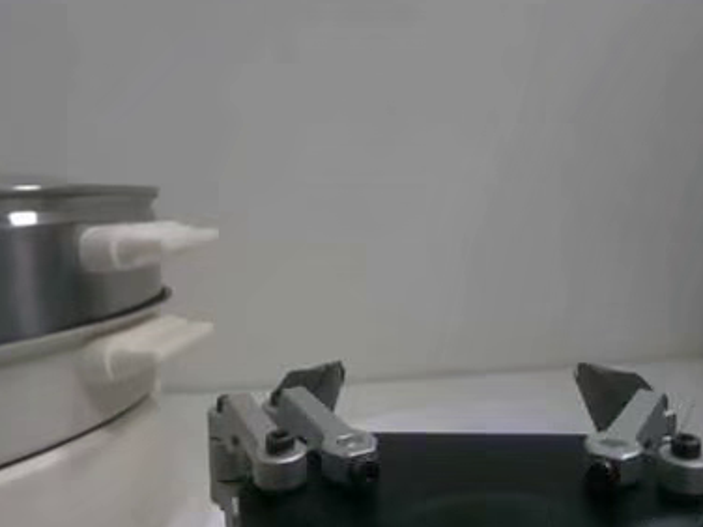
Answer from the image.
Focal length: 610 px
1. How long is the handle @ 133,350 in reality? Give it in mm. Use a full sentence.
The object referred to as the handle @ 133,350 is roughly 81 millimeters long.
